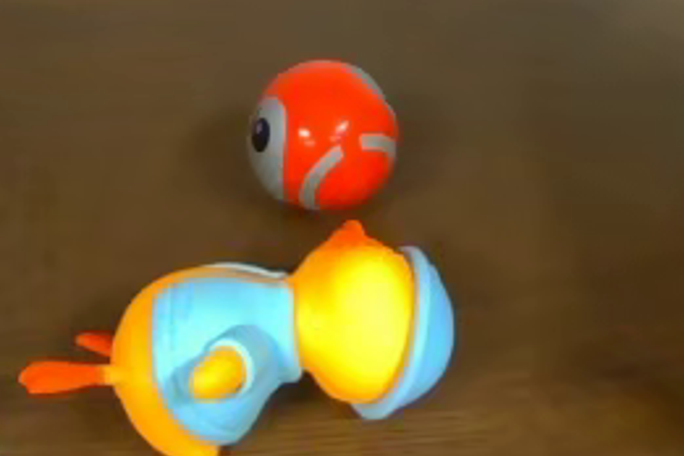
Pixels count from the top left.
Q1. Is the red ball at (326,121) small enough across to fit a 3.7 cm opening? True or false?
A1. False

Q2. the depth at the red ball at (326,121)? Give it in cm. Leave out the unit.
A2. 31.1

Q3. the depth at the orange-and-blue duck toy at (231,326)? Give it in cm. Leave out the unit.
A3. 23.7

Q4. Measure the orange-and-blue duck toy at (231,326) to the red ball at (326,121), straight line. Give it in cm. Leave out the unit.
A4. 9.5

